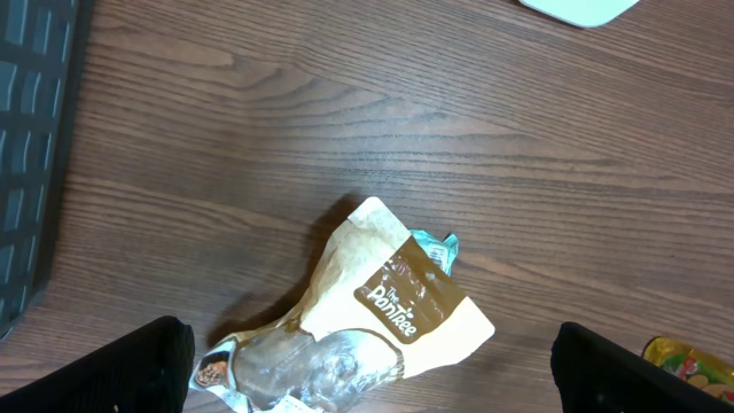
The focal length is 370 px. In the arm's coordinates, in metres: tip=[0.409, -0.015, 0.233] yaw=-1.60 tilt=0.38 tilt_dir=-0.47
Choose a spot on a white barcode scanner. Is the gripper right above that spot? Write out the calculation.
White barcode scanner: at (585, 18)
Where the gripper would land: (322, 214)
Error right in the picture: about 0.231 m
Error up in the picture: about 0.174 m
Picture right, in the arm's axes = (cos(yaw), sin(yaw)) = (cos(-1.60), sin(-1.60)) = (-0.029, -1.000)
Picture up, in the arm's axes = (-sin(yaw), cos(yaw)) = (1.000, -0.029)
Move = error right * picture right + error up * picture up = 0.231 * (-0.029, -1.000) + 0.174 * (1.000, -0.029) = (0.167, -0.236) m
New position = tip + move = (0.409, -0.015) + (0.167, -0.236) = (0.576, -0.251) m
Length of the move = sqrt(0.167^2 + (-0.236)^2) = 0.289 m
Lined up (within 0.02 m)? 0.289 >= 0.02, so no
